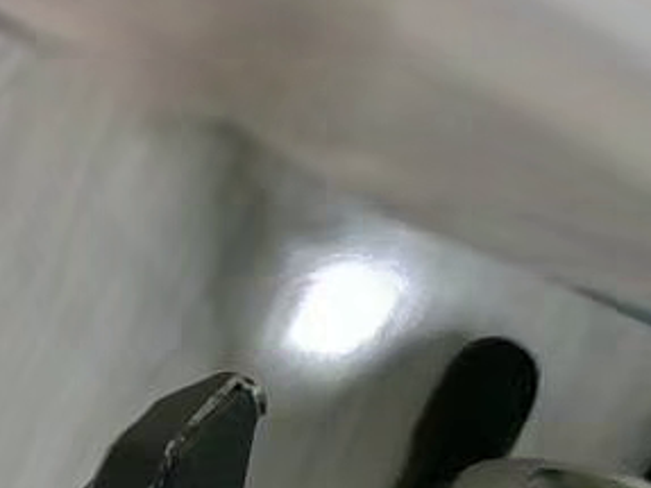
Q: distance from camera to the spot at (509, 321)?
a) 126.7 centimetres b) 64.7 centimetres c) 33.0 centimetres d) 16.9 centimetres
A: b)
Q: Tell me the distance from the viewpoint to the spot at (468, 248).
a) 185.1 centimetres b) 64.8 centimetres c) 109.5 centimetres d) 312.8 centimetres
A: b)
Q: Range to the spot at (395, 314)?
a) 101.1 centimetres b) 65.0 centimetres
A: b)
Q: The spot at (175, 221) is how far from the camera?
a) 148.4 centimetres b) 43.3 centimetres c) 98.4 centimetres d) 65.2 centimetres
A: d)
